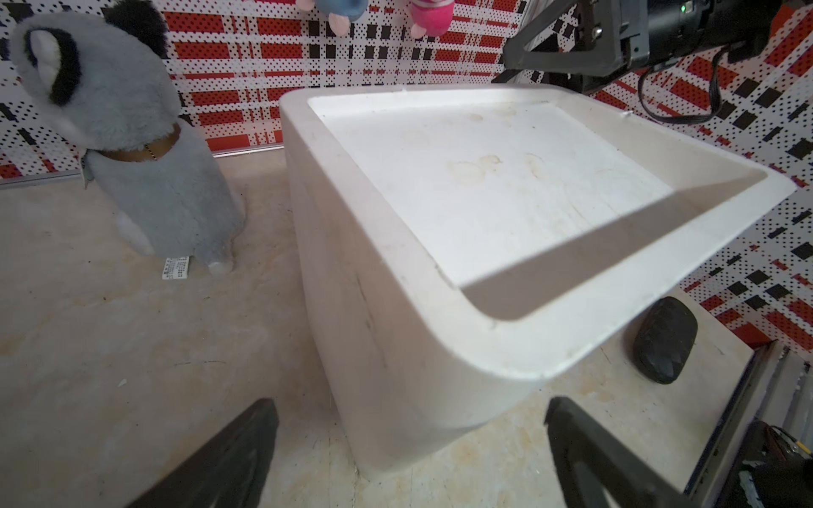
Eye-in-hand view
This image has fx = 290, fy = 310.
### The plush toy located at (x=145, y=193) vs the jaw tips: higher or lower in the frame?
higher

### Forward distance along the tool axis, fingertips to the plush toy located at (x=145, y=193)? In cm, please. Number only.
23.4

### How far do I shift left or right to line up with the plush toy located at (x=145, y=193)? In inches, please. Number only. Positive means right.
-11.1

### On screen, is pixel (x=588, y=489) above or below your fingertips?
below

